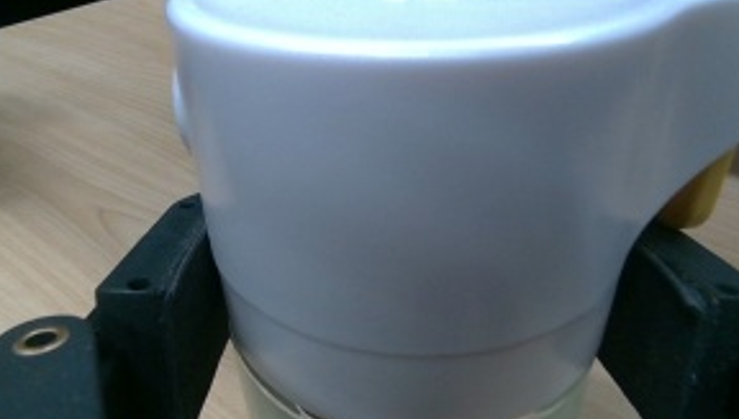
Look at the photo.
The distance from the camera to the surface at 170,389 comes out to 2.7 inches.
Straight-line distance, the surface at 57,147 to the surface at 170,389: 10.0 inches.
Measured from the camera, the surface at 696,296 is 2.7 inches away.
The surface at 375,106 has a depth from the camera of 1.9 inches.
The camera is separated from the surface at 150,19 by 18.0 inches.
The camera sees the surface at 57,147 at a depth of 11.0 inches.
